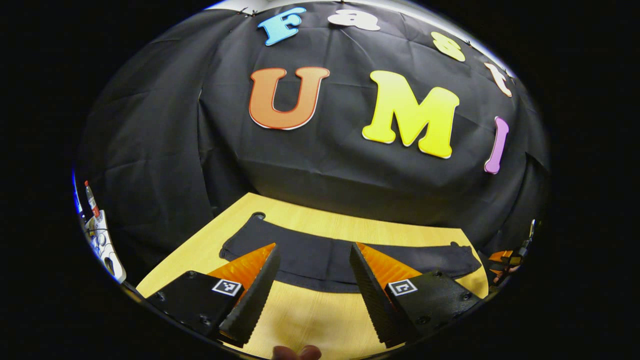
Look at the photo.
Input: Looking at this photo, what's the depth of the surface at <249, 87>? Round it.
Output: 45 centimetres.
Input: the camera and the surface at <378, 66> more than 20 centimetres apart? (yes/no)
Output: Yes.
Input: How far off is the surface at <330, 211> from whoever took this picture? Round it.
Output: 62 centimetres.
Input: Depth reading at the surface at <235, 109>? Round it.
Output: 48 centimetres.
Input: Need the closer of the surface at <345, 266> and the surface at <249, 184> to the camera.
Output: The surface at <345, 266>.
